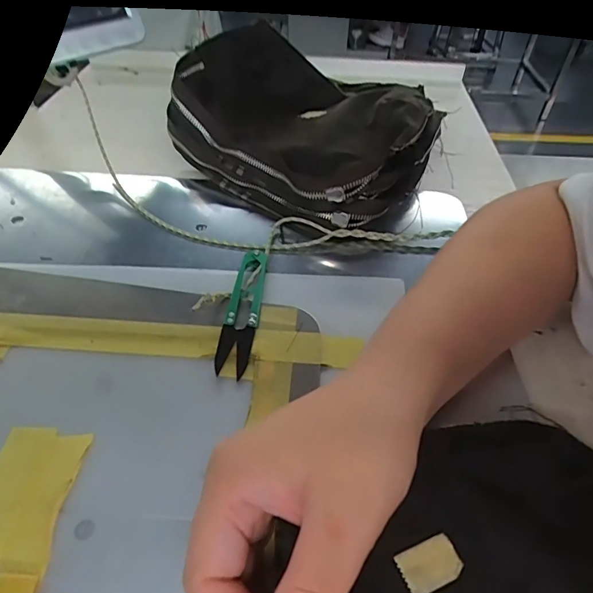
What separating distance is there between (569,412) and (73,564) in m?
0.285

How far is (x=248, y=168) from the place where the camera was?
39.7cm

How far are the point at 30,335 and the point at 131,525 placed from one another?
0.475ft

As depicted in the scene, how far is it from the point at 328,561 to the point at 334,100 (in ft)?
1.443

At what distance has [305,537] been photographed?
14.6 cm

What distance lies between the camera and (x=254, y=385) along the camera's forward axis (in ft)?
0.894

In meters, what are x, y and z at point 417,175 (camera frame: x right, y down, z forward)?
(0.100, -0.100, 0.373)

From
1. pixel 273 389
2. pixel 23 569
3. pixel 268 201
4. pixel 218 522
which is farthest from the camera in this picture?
pixel 268 201

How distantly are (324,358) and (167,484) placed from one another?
114mm

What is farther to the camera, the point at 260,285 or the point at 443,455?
the point at 260,285

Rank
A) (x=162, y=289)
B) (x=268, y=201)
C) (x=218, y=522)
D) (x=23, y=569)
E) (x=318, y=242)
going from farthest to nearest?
(x=268, y=201)
(x=318, y=242)
(x=162, y=289)
(x=23, y=569)
(x=218, y=522)

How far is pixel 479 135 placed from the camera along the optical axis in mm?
512

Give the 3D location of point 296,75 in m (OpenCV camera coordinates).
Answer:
(0.000, -0.233, 0.479)

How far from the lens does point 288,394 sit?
26.7 centimetres

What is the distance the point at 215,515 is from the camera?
0.508ft

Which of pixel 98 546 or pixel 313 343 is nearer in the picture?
pixel 98 546

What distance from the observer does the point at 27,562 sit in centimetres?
20.6

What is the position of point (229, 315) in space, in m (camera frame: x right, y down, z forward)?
(-0.045, 0.012, 0.302)

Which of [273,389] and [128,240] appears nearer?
[273,389]

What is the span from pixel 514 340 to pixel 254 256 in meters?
0.182

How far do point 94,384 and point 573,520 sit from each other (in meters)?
0.263

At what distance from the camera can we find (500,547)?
209 mm

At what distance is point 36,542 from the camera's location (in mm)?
212
